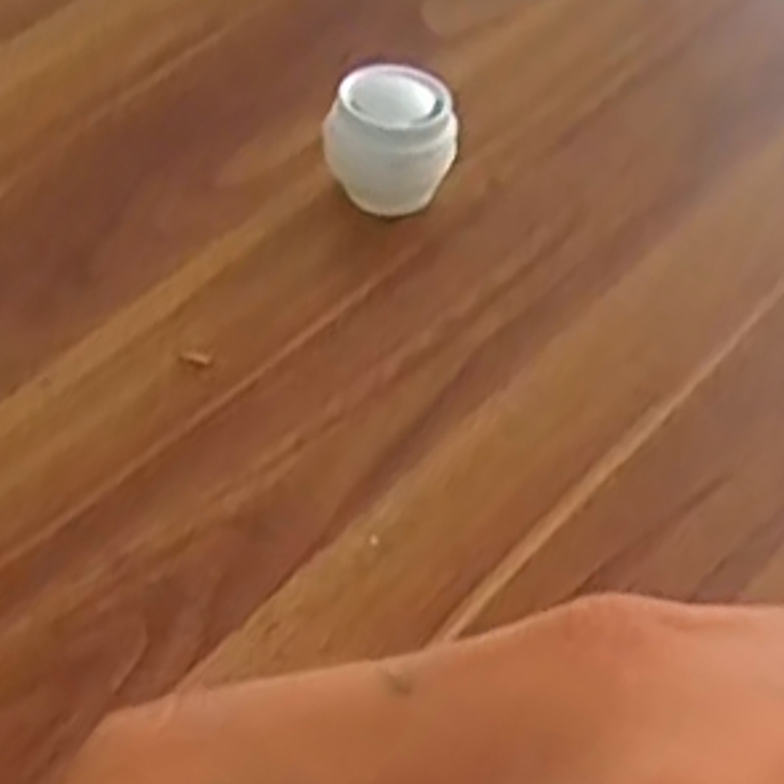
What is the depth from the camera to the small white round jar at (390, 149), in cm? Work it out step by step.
Edges: (390, 63), (390, 217)
Physical span parallel to the image plane ≈ 5.5 cm
Span in the image = 217 - 63 = 154 px
Focal length ≈ 1510 px
Distance = focal length × physical span / span in the image = 1510 × 5.5 / 154 = 53.9 cm
